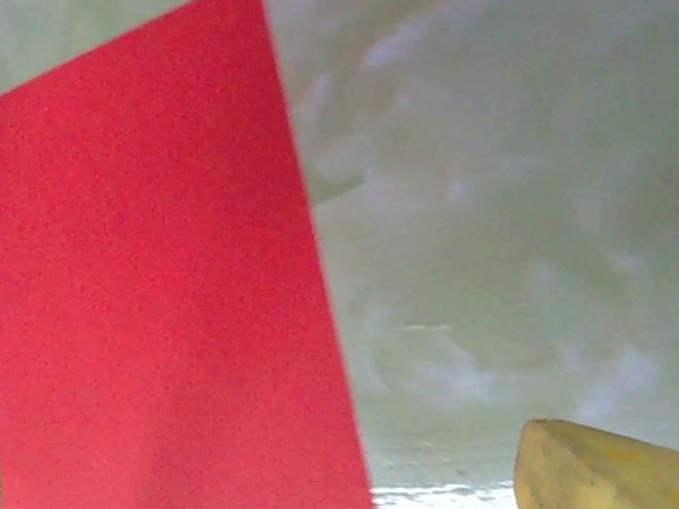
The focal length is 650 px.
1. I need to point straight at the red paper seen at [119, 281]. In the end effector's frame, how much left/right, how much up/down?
4.2 centimeters left / 3.7 centimeters down
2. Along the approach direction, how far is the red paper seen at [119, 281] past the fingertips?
approx. 11.0 centimeters
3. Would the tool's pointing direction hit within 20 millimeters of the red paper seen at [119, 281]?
no
